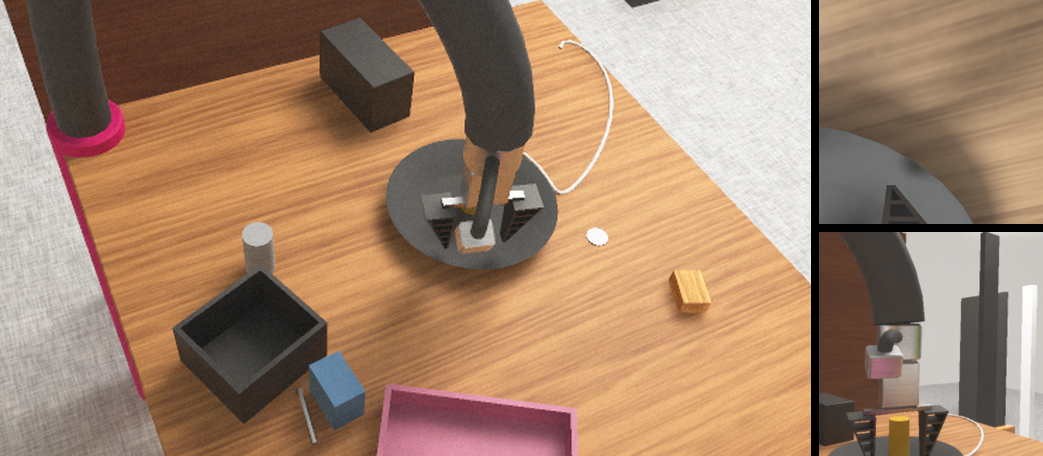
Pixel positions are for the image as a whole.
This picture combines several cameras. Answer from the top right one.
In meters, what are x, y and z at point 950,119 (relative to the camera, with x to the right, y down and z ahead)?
(0.010, 0.004, 0.178)

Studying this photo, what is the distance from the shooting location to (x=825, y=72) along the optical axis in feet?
0.541

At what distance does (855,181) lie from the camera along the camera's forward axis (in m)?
0.183

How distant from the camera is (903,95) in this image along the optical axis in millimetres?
172

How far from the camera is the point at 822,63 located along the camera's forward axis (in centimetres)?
16.3

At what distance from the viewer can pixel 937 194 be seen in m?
0.170

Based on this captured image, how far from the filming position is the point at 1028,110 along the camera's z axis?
0.178 meters

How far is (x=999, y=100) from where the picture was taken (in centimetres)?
17.5

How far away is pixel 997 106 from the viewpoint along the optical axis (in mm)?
176

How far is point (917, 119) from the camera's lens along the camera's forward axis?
0.177 m

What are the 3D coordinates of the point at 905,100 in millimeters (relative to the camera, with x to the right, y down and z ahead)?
(-14, -6, 173)
